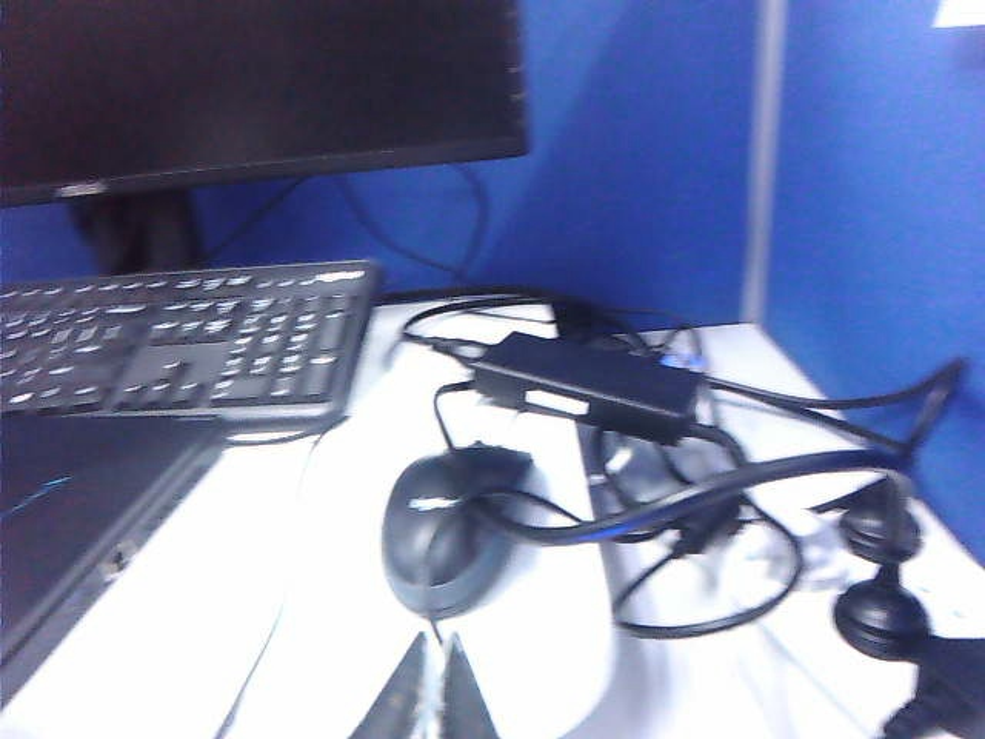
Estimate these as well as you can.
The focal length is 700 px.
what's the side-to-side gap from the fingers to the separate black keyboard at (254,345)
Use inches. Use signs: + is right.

-6.4

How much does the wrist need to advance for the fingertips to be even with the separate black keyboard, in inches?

13.3

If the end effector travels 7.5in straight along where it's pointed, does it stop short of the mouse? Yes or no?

no

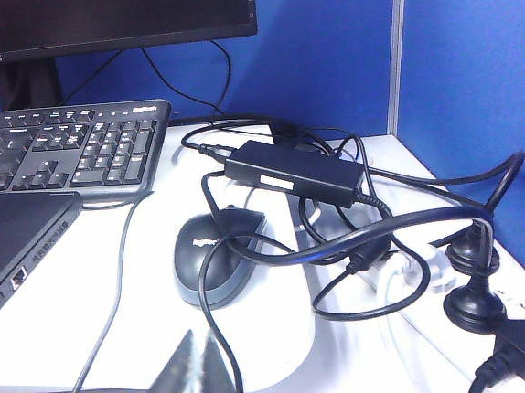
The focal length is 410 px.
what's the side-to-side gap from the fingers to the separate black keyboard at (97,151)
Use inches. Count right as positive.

-6.0

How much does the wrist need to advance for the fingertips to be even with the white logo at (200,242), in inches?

5.9

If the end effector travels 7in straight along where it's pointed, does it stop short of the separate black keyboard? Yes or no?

yes

